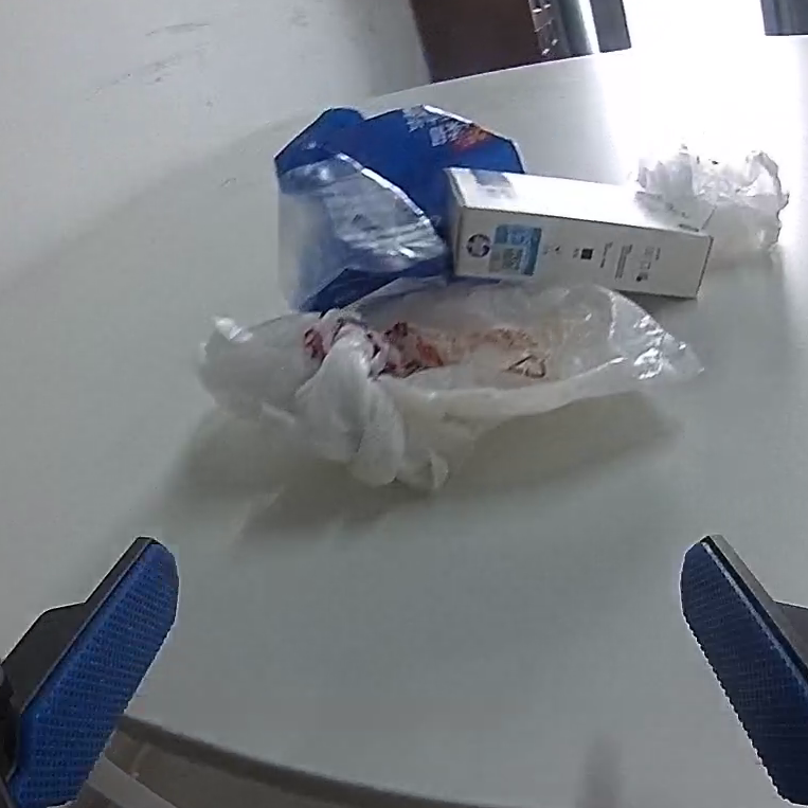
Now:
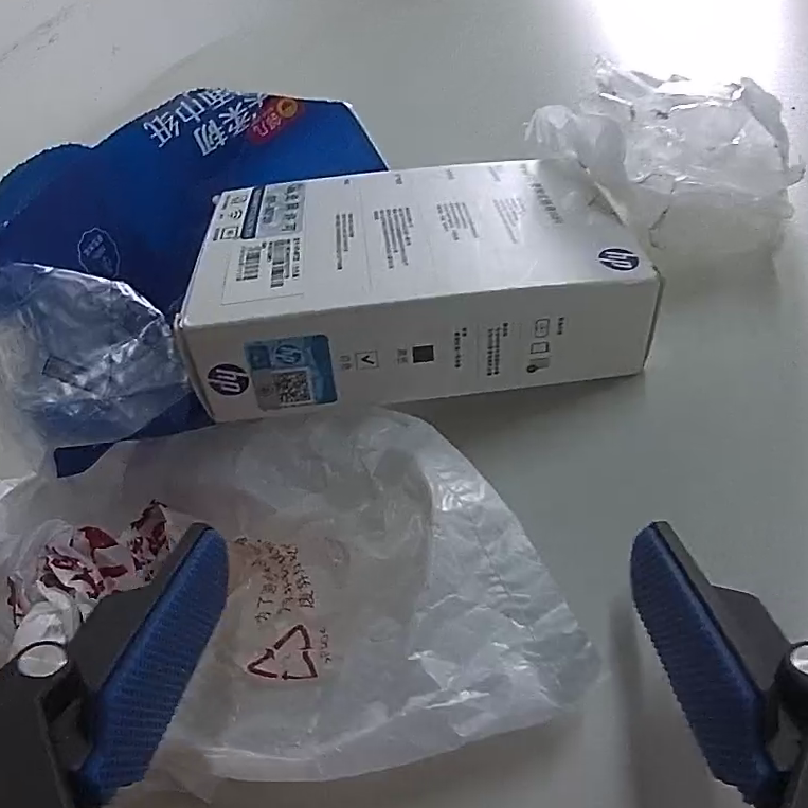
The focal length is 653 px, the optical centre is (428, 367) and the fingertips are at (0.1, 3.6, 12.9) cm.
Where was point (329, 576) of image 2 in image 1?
[546, 335]
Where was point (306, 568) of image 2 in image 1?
[531, 335]
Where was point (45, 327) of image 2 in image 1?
[354, 199]
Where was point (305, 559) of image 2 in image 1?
[530, 332]
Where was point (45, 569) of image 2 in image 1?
[338, 329]
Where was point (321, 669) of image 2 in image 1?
[549, 371]
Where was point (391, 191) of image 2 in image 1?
[554, 183]
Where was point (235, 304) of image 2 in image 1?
[491, 204]
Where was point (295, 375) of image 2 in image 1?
[517, 251]
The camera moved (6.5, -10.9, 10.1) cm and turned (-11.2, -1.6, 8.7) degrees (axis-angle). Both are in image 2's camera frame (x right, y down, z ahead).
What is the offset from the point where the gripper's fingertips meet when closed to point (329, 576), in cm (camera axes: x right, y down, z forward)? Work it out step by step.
Same point in image 1: (546, 335)
Lens distortion: small
With the camera's turn undone = (546, 335) rotated by (11.2, 1.6, -8.7) degrees = (553, 184)
Shift in y = 184 - 576 = -392 px
Pixels from centre = 184 - 367 = -183 px
Depth = (focal length * move down - pixels from centre * move ahead) / shift = (653 * (-10.9) - (-183) * 10.1) / (-392) = (-7117.7 - (-1848.3)) / (-392) = -5269.4 / (-392) = 13.4 cm
Right of the camera: about -2.1 cm
Down from the camera: about 4.5 cm
Offset = (right, down, depth) - fingertips = (-2.1, 4.5, 13.4) - (0.1, 3.6, 12.9) = (-2.2, 0.9, 0.5) cm
Is that point where the fingertips would close? maybe
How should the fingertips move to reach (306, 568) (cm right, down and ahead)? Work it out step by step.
Same point in image 1: (531, 335)
Lens distortion: small
With the camera's turn undone = (531, 335) rotated by (11.2, 1.6, -8.7) degrees = (537, 187)
Shift in y = 187 - 568 = -381 px
Pixels from centre = 187 - 367 = -180 px
Depth = (focal length * move down - pixels from centre * move ahead) / shift = (653 * (-10.9) - (-180) * 10.1) / (-381) = (-7117.7 - (-1818)) / (-381) = -5299.7 / (-381) = 13.9 cm
Right of the camera: about -2.7 cm
Down from the camera: about 4.5 cm
Offset = (right, down, depth) - fingertips = (-2.7, 4.5, 13.9) - (0.1, 3.6, 12.9) = (-2.8, 0.9, 1.0) cm
Is that point where the fingertips would close? maybe
